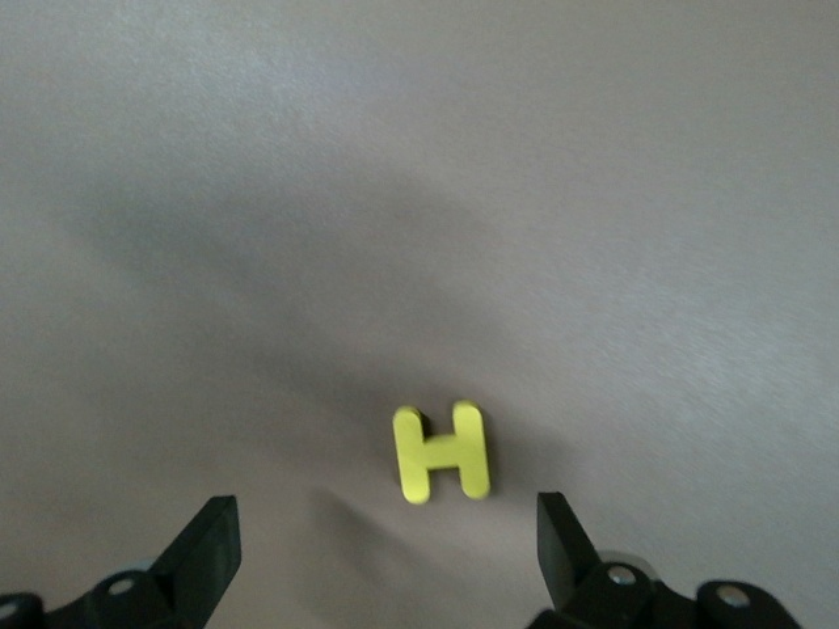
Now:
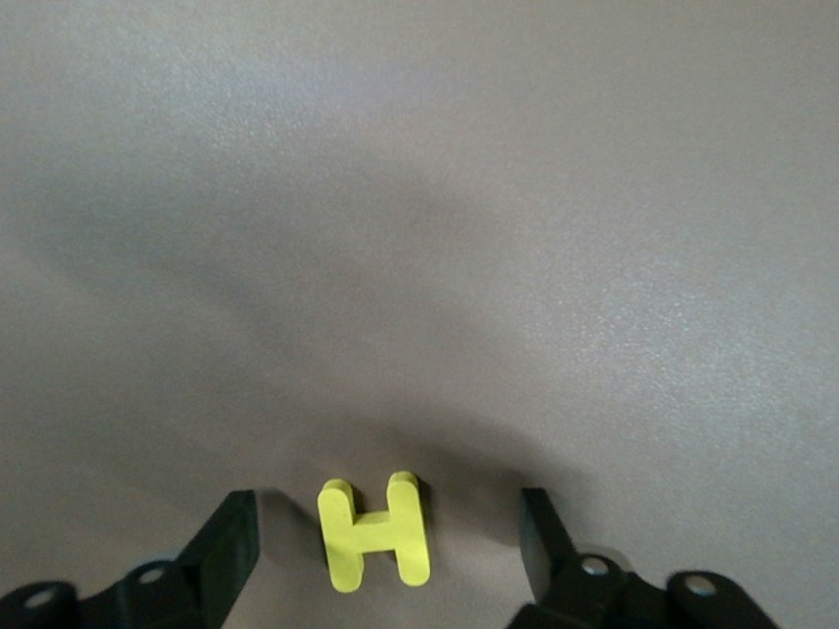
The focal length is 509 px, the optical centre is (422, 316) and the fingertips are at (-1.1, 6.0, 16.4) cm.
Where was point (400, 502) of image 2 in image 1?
[465, 425]
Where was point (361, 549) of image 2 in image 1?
[429, 465]
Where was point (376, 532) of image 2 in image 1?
[443, 451]
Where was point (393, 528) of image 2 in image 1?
[458, 447]
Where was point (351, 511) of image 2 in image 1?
[422, 432]
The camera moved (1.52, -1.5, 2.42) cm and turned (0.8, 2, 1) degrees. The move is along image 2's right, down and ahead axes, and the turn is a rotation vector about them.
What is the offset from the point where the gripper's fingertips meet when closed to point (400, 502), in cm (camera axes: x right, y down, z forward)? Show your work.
In image 1: (465, 425)
Lens distortion: small
Without the rotation = (465, 425) rotated by (-0.8, -2, -1) degrees = (449, 432)
Parallax in y = 432 - 502 = -70 px
Pixels from centre = 432 - 316 = 116 px
Depth = (focal length · move down - pixels from centre · move ahead) / parallax = (509 · (-1.5) - 116 · 2.42) / (-70) = (-763.5 - 280.72) / (-70) = -1044.22 / (-70) = 14.9 cm
Right of the camera = (x - centre x) · depth / focal length = (400 - 422) · 14.9 / 509 = -0.6 cm
Down from the camera = (y - centre y) · depth / focal length = (502 - 316) · 14.9 / 509 = 5.4 cm
From the fingertips = (right, down, depth) - fingertips = (-0.6, 5.4, 14.9) - (-1.1, 6.0, 16.4) = (0.5, -0.6, -1.5) cm
Is that point where the fingertips would close? yes
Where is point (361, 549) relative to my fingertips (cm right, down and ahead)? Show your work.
In image 1: (429, 465)
Lens distortion: small
Without the rotation = (429, 465) rotated by (-0.8, -2, -1) degrees = (414, 473)
Parallax in y = 473 - 549 = -76 px
Pixels from centre = 473 - 316 = 157 px
Depth = (focal length · move down - pixels from centre · move ahead) / parallax = (509 · (-1.5) - 157 · 2.42) / (-76) = (-763.5 - 379.94) / (-76) = -1143.44 / (-76) = 15.0 cm
Right of the camera = (x - centre x) · depth / focal length = (361 - 422) · 15.0 / 509 = -1.8 cm
Down from the camera = (y - centre y) · depth / focal length = (549 - 316) · 15.0 / 509 = 6.9 cm
From the fingertips = (right, down, depth) - fingertips = (-1.8, 6.9, 15.0) - (-1.1, 6.0, 16.4) = (-0.7, 0.9, -1.4) cm
Is that point where the fingertips would close? yes
